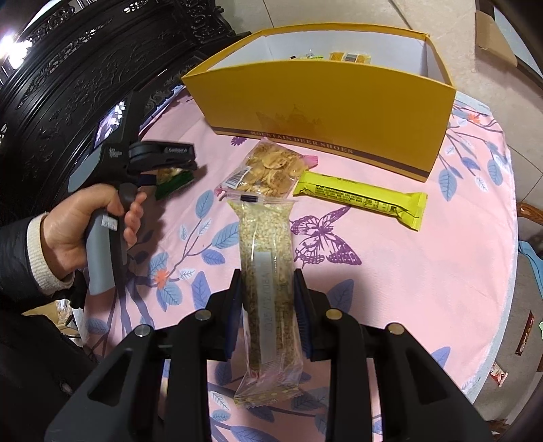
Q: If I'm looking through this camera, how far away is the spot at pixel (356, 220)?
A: The camera is 0.190 metres from the spot at pixel (356, 220).
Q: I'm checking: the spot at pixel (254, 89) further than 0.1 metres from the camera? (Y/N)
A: Y
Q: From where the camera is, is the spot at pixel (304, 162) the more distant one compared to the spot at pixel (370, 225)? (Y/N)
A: Y
